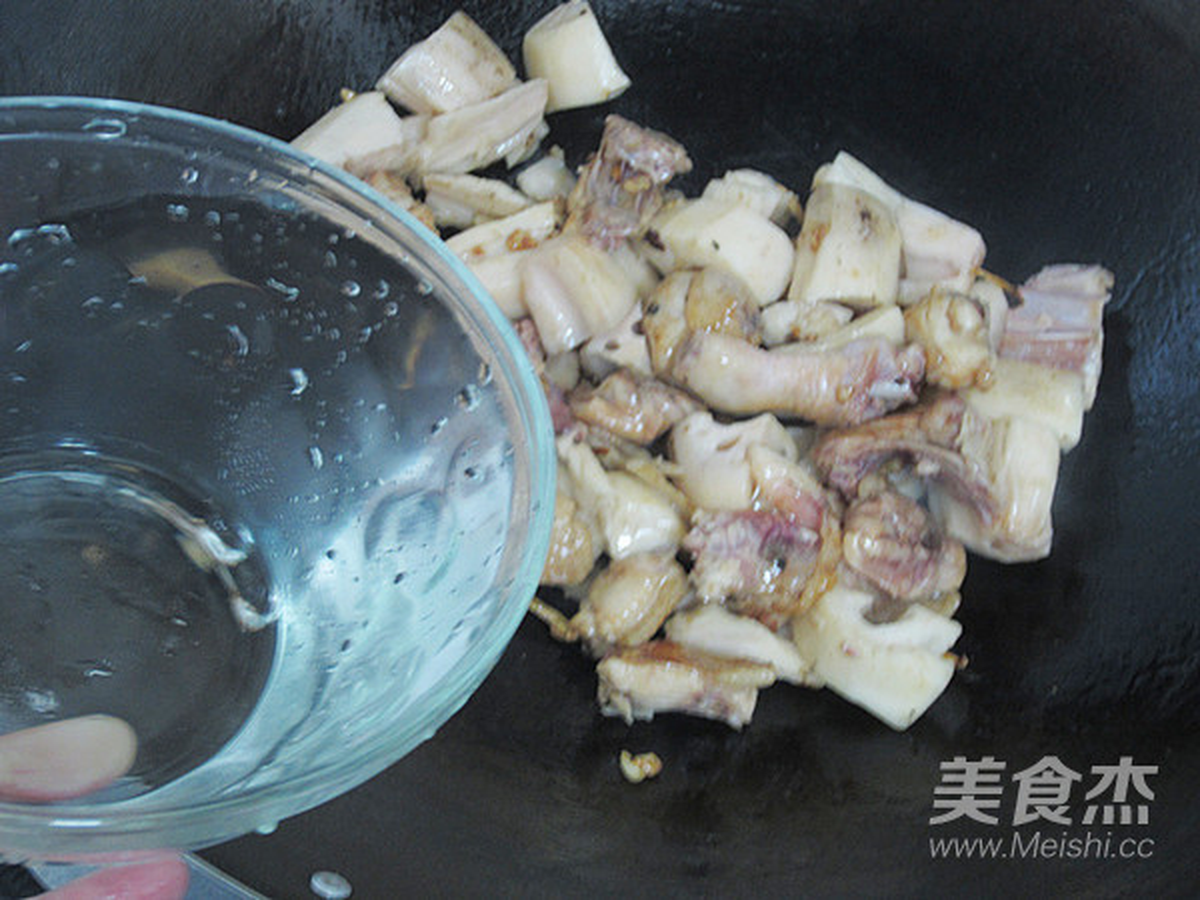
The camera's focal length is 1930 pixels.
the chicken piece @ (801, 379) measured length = 6.2 centimetres.
